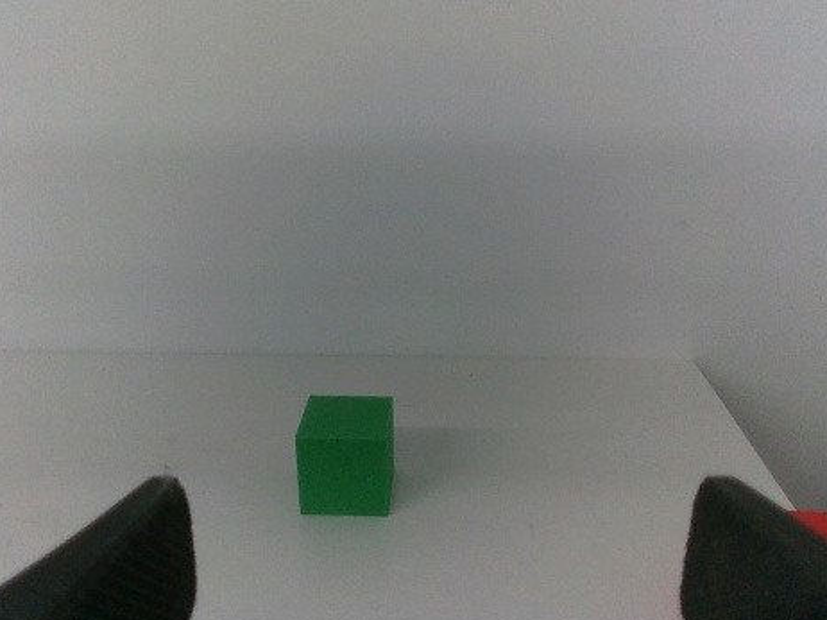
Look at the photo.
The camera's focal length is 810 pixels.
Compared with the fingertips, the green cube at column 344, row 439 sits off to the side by 4 centimetres left.
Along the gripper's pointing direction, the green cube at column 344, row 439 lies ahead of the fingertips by 30 centimetres.
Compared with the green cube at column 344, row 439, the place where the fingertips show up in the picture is lower.
